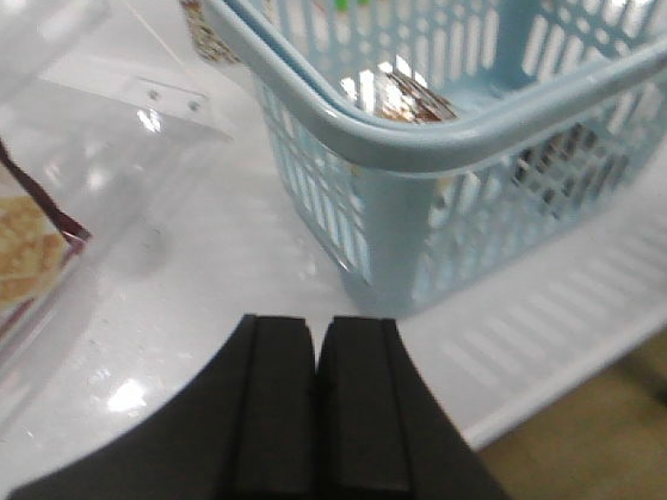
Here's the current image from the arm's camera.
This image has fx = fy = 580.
sensor-to-pixel (232, 66) distance: 609 mm.
more distant: pixel (127, 425) or pixel (449, 491): Pixel (127, 425).
direct distance pixel (449, 491)–pixel (105, 343): 374 mm.
pixel (37, 389) compared to pixel (208, 382), nearer: Pixel (208, 382).
point-to-point distance pixel (208, 382)–pixel (127, 425): 310 mm.
Euclidean pixel (37, 389)–pixel (378, 448): 367 mm.
